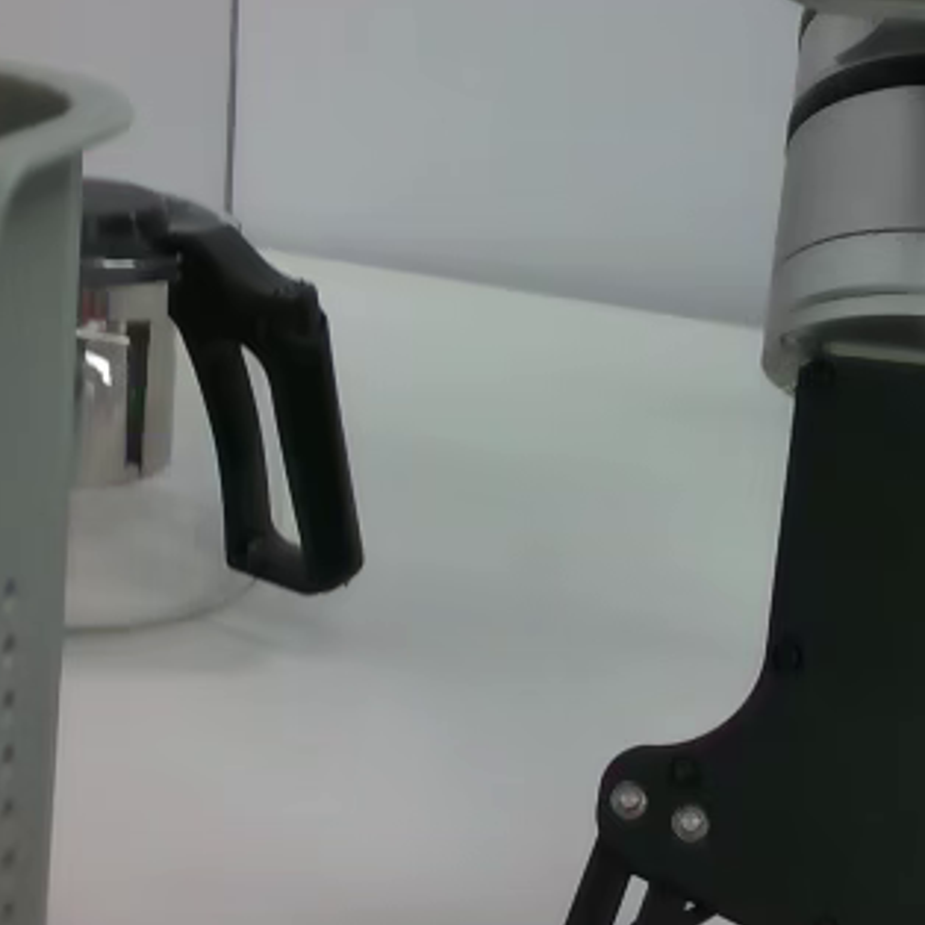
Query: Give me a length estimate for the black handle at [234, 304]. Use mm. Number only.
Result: 109
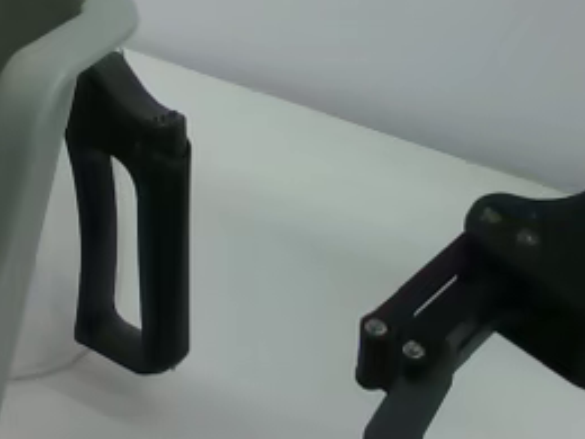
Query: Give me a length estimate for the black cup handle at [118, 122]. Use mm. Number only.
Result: 103
